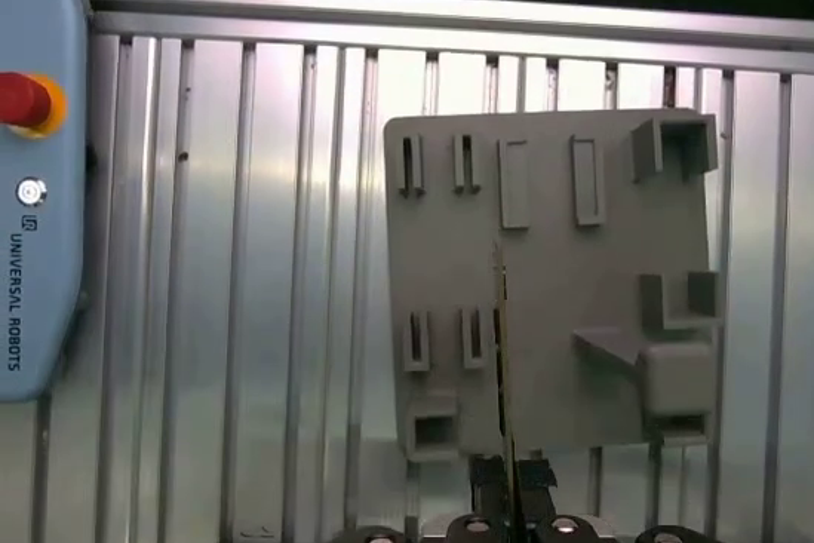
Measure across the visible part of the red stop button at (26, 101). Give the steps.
Real size ~ 2.8 cm
Edge pixels: (26, 76), (26, 128)
Size in the image = 128 - 76 = 52 px
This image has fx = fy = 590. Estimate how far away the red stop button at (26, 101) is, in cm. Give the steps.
Depth = focal length * real size / size in the image = 590 * 2.8 / 52 = 31.8 cm
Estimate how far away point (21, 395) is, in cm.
34.0
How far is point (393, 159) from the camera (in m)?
0.378
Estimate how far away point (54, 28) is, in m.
0.335
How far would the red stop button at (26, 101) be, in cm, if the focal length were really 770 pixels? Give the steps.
Depth = focal length * real size / size in the image = 770 * 2.8 / 52 = 41.5 cm
